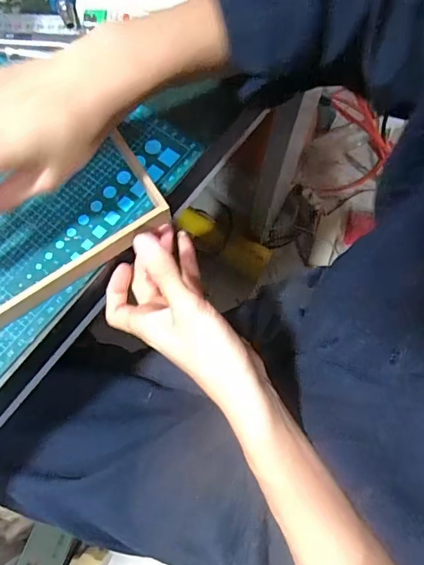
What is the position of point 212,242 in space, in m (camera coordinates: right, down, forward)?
(-0.004, -0.101, 1.111)

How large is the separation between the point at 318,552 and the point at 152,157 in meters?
0.319

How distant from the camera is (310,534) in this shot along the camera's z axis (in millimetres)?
301

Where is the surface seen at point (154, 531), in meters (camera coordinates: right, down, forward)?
(-0.056, 0.234, 0.406)

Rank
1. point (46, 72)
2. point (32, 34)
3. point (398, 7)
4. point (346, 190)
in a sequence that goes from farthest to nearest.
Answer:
point (346, 190), point (32, 34), point (398, 7), point (46, 72)

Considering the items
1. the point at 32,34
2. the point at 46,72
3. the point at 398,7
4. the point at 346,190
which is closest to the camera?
the point at 46,72

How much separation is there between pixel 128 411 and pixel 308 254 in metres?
0.811

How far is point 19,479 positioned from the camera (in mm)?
383

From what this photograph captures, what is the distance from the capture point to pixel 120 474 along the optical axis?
0.399 m

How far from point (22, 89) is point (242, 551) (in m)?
0.419

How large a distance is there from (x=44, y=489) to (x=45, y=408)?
0.070m

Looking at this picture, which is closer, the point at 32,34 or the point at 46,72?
the point at 46,72

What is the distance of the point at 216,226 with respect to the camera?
1.092 meters

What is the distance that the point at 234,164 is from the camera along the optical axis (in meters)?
1.007

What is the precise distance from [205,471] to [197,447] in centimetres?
2.3

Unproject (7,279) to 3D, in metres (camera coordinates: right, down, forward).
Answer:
(-0.155, -0.002, 0.321)

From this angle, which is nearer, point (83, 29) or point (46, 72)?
point (46, 72)

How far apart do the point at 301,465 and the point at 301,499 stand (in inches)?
0.86

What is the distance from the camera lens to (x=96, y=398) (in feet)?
1.410

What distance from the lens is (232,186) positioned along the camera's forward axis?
41.25 inches

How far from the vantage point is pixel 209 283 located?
1168mm

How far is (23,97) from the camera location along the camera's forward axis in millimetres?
238
